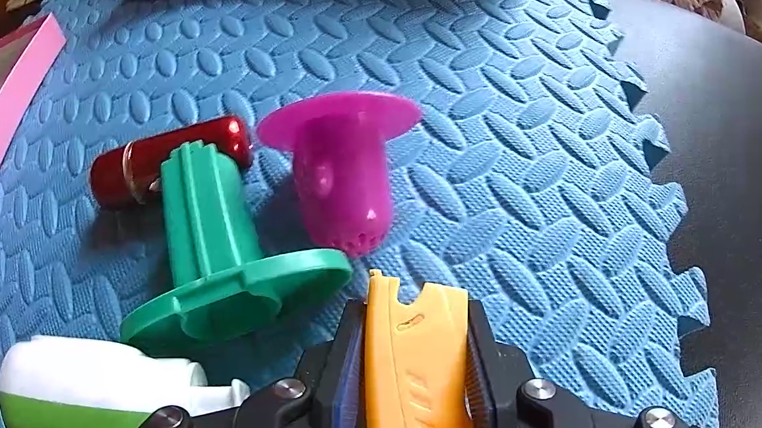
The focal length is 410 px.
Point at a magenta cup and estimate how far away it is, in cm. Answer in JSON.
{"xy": [343, 173], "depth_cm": 12.2}
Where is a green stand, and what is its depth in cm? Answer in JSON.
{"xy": [224, 258], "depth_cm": 10.2}
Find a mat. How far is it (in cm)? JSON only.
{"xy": [488, 140], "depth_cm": 17.5}
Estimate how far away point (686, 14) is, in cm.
31.0
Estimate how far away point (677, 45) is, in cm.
25.8
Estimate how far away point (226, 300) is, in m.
0.099
